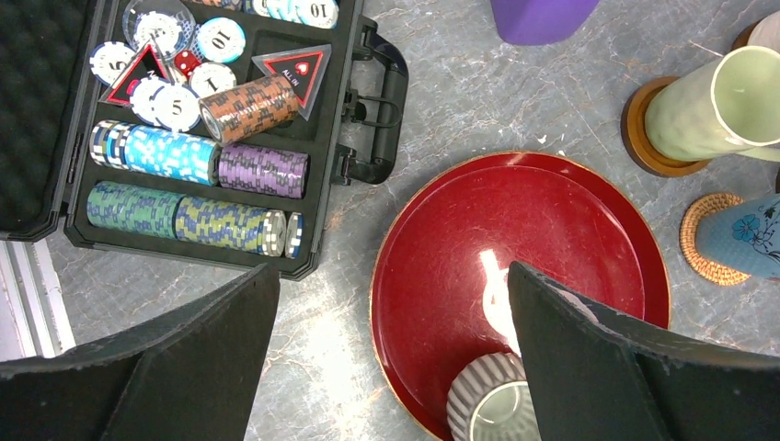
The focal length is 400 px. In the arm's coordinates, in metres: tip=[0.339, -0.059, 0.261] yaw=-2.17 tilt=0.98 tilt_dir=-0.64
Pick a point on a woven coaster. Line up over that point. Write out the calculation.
Woven coaster: pixel (721, 275)
Spot straight below the gripper: (378, 264)
Gap right in the image ≈ 0.370 m
Gap up in the image ≈ -0.016 m
Image right, in the arm's axes = (cos(yaw), sin(yaw)) = (cos(-2.17), sin(-2.17)) = (-0.564, -0.826)
Image up, in the arm's axes = (-sin(yaw), cos(yaw)) = (0.826, -0.564)
Move = gap right · image right + gap up · image up = 0.370 · (-0.564, -0.826) + (-0.016) · (0.826, -0.564) = (-0.222, -0.297) m
New position = tip + move = (0.339, -0.059) + (-0.222, -0.297) = (0.117, -0.356) m
Length of the move = √((-0.222)² + (-0.297)²) = 0.371 m
Lined up already (within 0.02 m)? 0.371 ≥ 0.02, so no
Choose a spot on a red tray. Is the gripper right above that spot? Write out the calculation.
Red tray: pixel (515, 206)
Spot straight below the gripper: (378, 264)
Gap right in the image ≈ 0.142 m
Gap up in the image ≈ 0.058 m
Image right, in the arm's axes = (cos(yaw), sin(yaw)) = (cos(-2.17), sin(-2.17)) = (-0.564, -0.826)
Image up, in the arm's axes = (-sin(yaw), cos(yaw)) = (0.826, -0.564)
Move = gap right · image right + gap up · image up = 0.142 · (-0.564, -0.826) + 0.058 · (0.826, -0.564) = (-0.032, -0.150) m
New position = tip + move = (0.339, -0.059) + (-0.032, -0.150) = (0.307, -0.209) m
Length of the move = √((-0.032)² + (-0.150)²) = 0.153 m
Lined up (within 0.02 m)? 0.153 ≥ 0.02, so no
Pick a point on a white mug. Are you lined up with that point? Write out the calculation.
White mug: pixel (491, 413)
Spot straight below the gripper: (378, 264)
Gap right in the image ≈ 0.111 m
Gap up in the image ≈ -0.148 m
Image right, in the arm's axes = (cos(yaw), sin(yaw)) = (cos(-2.17), sin(-2.17)) = (-0.564, -0.826)
Image up, in the arm's axes = (-sin(yaw), cos(yaw)) = (0.826, -0.564)
Move = gap right · image right + gap up · image up = 0.111 · (-0.564, -0.826) + (-0.148) · (0.826, -0.564) = (-0.185, -0.008) m
New position = tip + move = (0.339, -0.059) + (-0.185, -0.008) = (0.154, -0.067) m
Length of the move = √((-0.185)² + (-0.008)²) = 0.185 m
Lined up (within 0.02 m)? 0.185 ≥ 0.02, so no
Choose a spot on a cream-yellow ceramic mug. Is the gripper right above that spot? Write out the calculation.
Cream-yellow ceramic mug: pixel (713, 112)
Spot straight below the gripper: (378, 264)
Gap right in the image ≈ 0.283 m
Gap up in the image ≈ 0.126 m
Image right, in the arm's axes = (cos(yaw), sin(yaw)) = (cos(-2.17), sin(-2.17)) = (-0.564, -0.826)
Image up, in the arm's axes = (-sin(yaw), cos(yaw)) = (0.826, -0.564)
Move = gap right · image right + gap up · image up = 0.283 · (-0.564, -0.826) + 0.126 · (0.826, -0.564) = (-0.056, -0.305) m
New position = tip + move = (0.339, -0.059) + (-0.056, -0.305) = (0.283, -0.364) m
Length of the move = √((-0.056)² + (-0.305)²) = 0.310 m
Lined up (within 0.02 m)? 0.310 ≥ 0.02, so no
